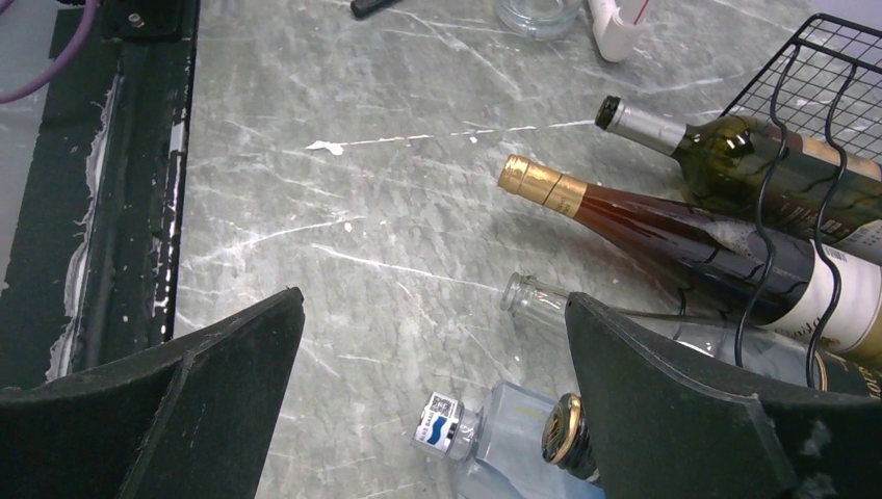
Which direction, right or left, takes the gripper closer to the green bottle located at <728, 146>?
Right.
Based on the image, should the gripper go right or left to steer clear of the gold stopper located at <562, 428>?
Left.
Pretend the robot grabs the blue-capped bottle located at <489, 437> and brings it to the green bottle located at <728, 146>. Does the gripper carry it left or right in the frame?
Right.
